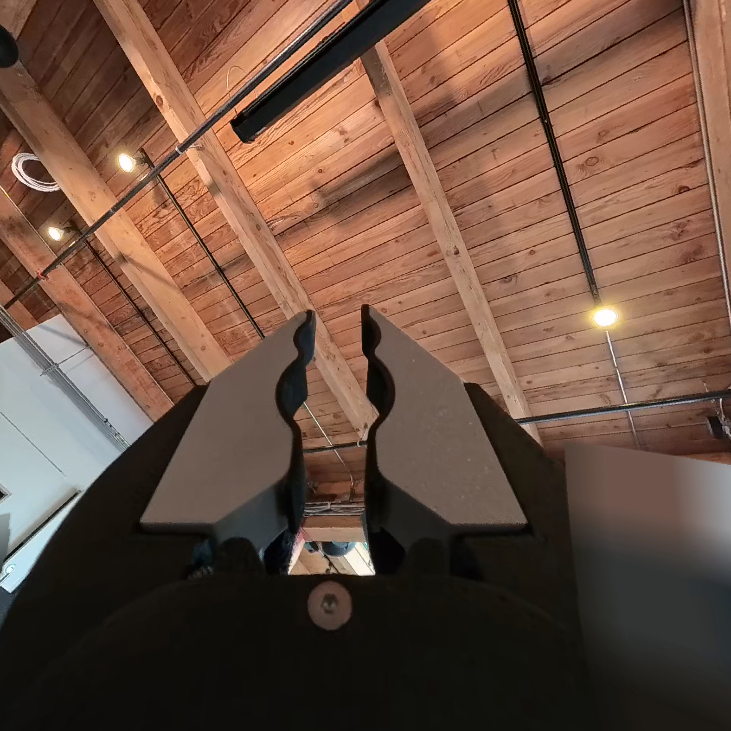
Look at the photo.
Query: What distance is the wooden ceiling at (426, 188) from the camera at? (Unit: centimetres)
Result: 198 cm
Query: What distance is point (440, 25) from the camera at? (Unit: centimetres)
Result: 179 cm
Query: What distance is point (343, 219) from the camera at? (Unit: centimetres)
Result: 250 cm
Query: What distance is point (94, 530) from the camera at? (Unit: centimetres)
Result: 6 cm
